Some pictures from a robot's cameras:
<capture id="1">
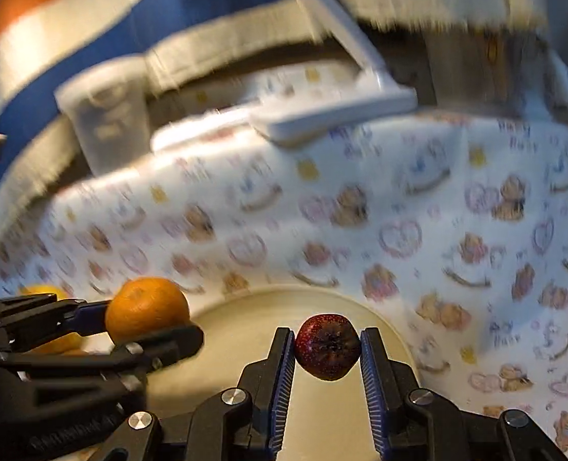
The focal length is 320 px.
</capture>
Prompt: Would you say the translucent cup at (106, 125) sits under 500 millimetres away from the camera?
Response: Yep

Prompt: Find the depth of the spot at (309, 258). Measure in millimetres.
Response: Roughly 266 millimetres from the viewpoint.

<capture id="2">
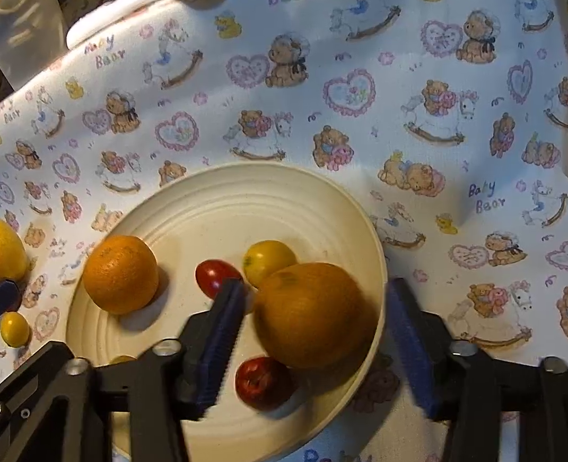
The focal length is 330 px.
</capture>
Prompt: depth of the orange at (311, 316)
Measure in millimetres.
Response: The orange at (311, 316) sits about 105 millimetres away.

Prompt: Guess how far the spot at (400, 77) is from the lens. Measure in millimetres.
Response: Estimated at 186 millimetres.

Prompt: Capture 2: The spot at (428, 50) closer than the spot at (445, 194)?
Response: Yep

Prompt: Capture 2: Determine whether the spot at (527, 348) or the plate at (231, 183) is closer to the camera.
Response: Going with the spot at (527, 348).

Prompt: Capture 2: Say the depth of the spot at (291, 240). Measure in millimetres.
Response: Approximately 192 millimetres.

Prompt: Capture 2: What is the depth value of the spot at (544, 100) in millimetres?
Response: I'd estimate 176 millimetres.

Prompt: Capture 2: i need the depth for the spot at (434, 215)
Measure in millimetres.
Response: 214 millimetres, roughly.

